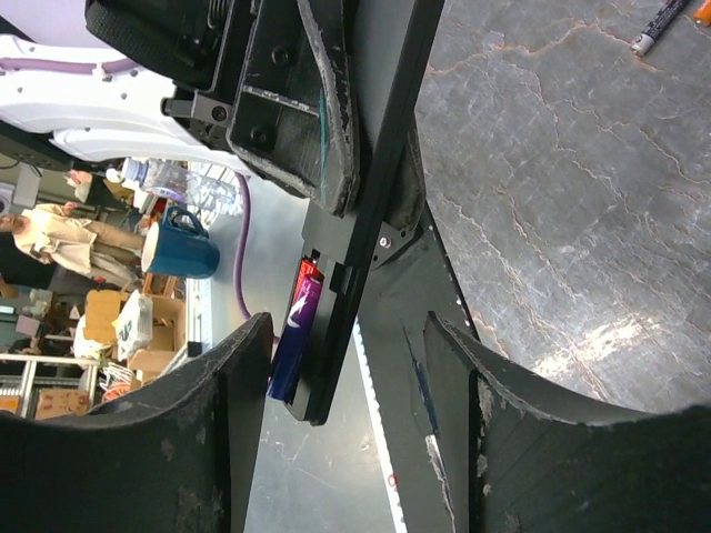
Estimate the straight-line distance from the gripper tips to the purple battery at pixel (300, 321).
=> about 1.9cm
you're the gripper. is the red-orange battery at pixel (307, 271) less than 5cm from your fingertips? True or false?
=> true
